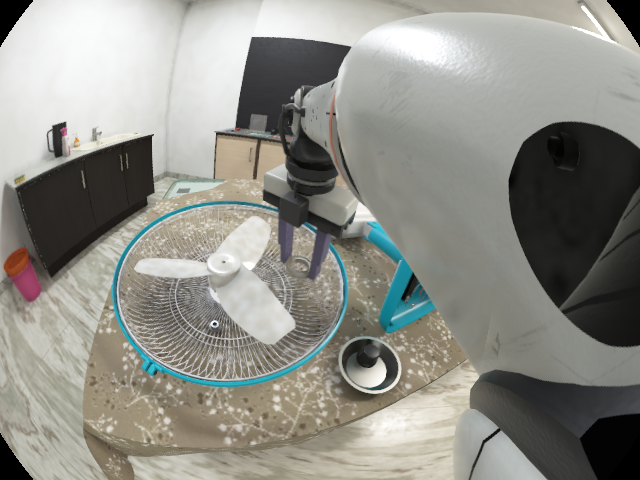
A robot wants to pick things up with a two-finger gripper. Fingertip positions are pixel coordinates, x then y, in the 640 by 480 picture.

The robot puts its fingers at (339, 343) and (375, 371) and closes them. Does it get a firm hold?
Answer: Yes

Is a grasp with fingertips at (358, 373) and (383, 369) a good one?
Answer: No

